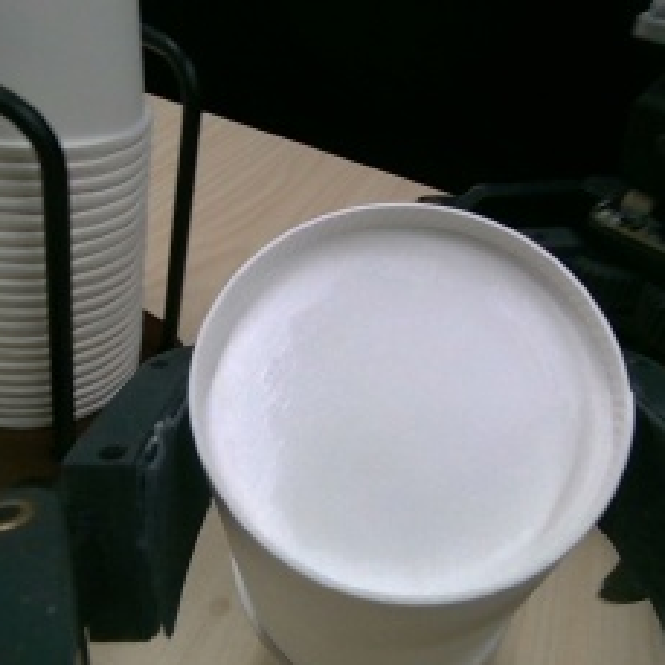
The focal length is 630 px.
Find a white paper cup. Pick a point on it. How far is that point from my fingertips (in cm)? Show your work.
Where the fingertips would meet: pixel (388, 391), depth ~ 11.4 cm
White paper cup: pixel (413, 399), depth ~ 8.3 cm
Ahead = object depth - fingertip depth = 8.3 - 11.4 = -3.1 cm
Right of the fingertips ~ 0.1 cm
Down from the fingertips ~ -0.1 cm
Straight-line distance = sqrt(ahead**2 + right**2 + down**2) = sqrt((-3.1)**2 + 0.1**2 + (-0.1)**2) = 3.1 cm
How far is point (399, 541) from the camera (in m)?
0.076
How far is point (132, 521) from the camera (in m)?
0.071
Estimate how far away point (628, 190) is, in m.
0.186
